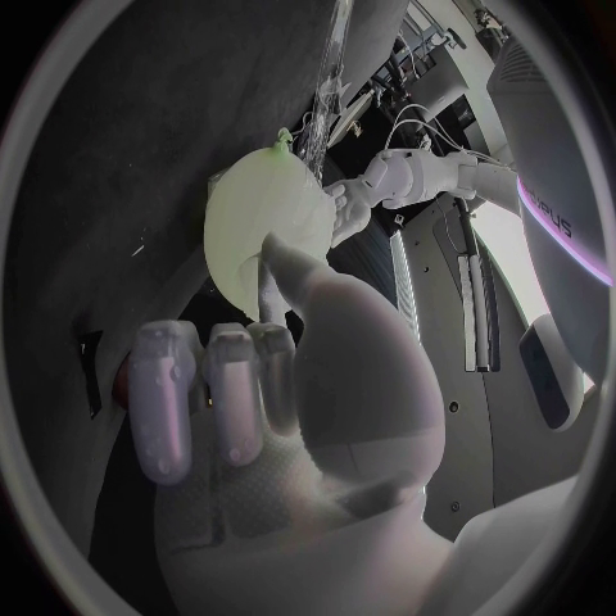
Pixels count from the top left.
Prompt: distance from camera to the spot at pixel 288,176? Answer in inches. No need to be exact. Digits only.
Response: 6

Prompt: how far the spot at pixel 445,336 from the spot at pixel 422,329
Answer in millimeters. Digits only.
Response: 263

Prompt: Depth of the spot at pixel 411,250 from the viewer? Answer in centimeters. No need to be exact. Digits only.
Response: 197

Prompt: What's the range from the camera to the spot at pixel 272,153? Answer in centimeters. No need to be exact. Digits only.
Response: 14

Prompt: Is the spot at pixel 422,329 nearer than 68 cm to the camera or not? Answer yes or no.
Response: no

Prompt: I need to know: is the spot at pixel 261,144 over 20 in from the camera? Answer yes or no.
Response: no

